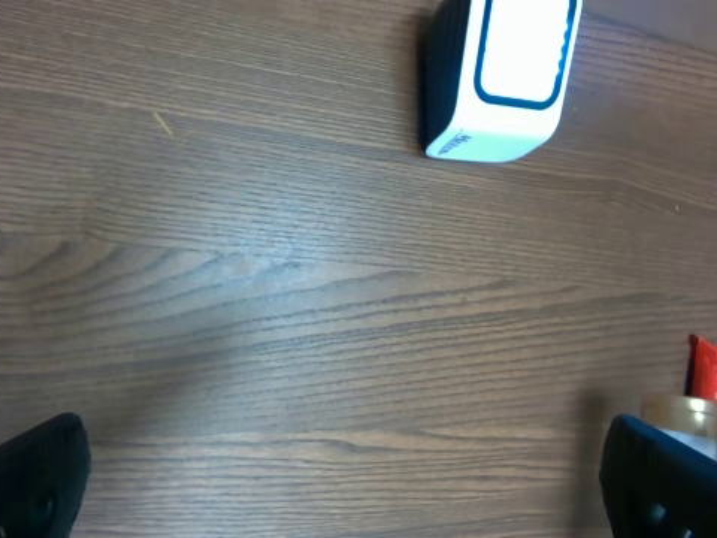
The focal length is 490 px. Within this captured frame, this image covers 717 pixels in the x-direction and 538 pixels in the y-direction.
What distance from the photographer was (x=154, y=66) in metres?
0.316

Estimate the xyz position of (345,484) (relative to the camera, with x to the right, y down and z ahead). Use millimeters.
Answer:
(-10, 157, 350)

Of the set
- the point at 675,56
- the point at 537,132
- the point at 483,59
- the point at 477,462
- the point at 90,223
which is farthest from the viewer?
the point at 675,56

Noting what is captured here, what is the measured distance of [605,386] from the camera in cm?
44.7

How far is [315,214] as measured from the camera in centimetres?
35.2

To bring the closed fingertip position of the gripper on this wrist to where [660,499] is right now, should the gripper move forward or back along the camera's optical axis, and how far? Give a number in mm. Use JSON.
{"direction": "back", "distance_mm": 23}

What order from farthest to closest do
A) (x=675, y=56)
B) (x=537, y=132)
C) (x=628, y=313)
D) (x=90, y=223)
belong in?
1. (x=675, y=56)
2. (x=628, y=313)
3. (x=537, y=132)
4. (x=90, y=223)

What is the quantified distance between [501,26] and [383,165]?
0.122 meters

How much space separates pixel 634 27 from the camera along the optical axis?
485 mm

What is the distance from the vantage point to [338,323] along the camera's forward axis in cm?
35.4

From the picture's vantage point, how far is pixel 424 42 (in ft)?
1.296

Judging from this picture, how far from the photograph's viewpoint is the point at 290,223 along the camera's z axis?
34.5 cm

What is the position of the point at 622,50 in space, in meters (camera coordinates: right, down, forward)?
(0.255, -0.212, 0.477)

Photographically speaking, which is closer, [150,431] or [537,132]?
[150,431]

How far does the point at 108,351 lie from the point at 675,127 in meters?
0.554

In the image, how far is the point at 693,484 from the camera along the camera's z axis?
69 millimetres

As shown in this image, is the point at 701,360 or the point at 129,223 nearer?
the point at 129,223

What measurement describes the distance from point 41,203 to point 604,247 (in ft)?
1.486

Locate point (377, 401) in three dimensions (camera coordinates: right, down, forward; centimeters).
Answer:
(1.3, 9.9, 36.2)

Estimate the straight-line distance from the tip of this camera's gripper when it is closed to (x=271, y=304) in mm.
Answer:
248

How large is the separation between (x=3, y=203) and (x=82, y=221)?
0.044 m

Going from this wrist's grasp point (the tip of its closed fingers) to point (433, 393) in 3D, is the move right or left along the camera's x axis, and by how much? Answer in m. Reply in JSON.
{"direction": "right", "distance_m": 0.063}

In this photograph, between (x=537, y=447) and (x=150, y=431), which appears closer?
(x=150, y=431)

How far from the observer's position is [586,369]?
0.440 m

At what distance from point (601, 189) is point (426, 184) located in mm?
185

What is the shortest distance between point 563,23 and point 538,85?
0.143 ft

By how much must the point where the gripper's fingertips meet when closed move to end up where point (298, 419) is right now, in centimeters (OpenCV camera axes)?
(-3.8, 7.1, 24.4)
